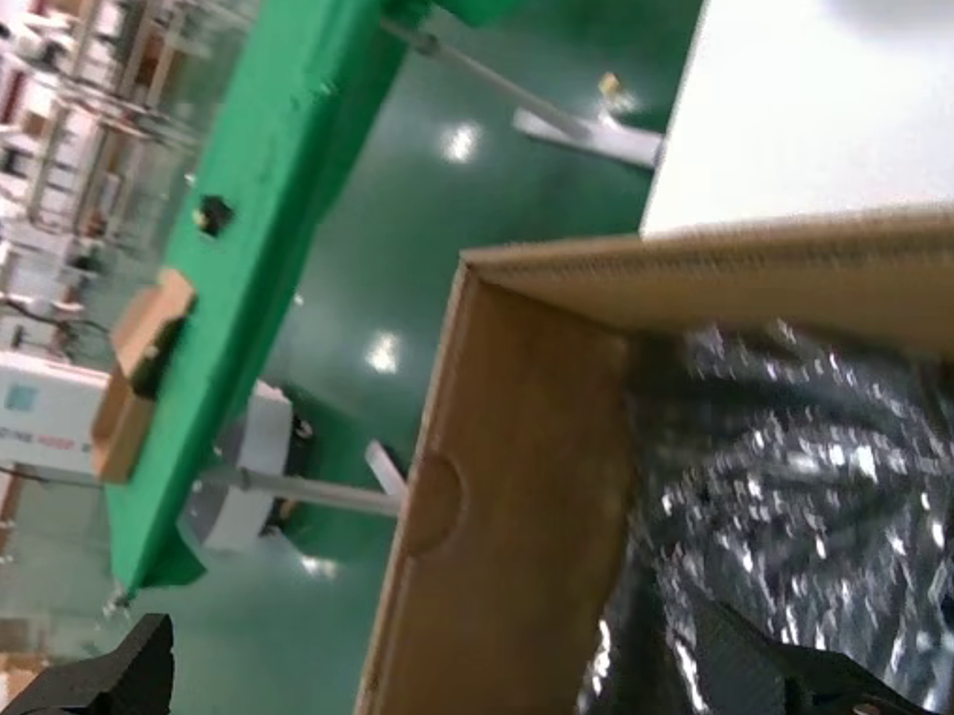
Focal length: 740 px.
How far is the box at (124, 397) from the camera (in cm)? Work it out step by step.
True size ≈ 42.6 cm
Edge pixels: (97, 475), (169, 269)
Size in the image = √((169 − 97)² + (475 − 269)²) = 218 px
Depth = focal length × true size ÷ size in the image = 740 × 42.6 ÷ 218 = 144.6 cm
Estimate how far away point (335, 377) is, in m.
2.328
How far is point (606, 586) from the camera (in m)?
0.396
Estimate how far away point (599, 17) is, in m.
1.685
